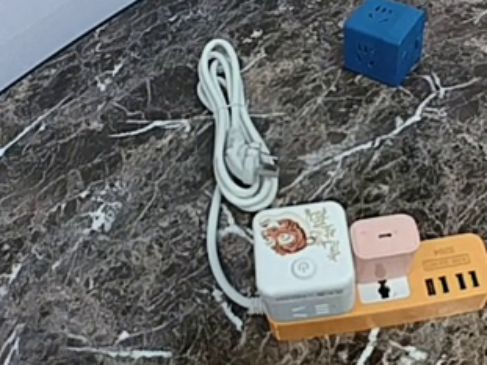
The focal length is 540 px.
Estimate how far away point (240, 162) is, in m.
0.424
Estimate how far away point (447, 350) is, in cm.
34.6
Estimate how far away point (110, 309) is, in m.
0.389
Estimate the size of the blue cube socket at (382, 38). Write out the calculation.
True span ≈ 7.7 cm
Edges: (370, 77), (395, 1)
Span in the image = sqrt((395 - 370)^2 + (77 - 1)^2) = 80 px
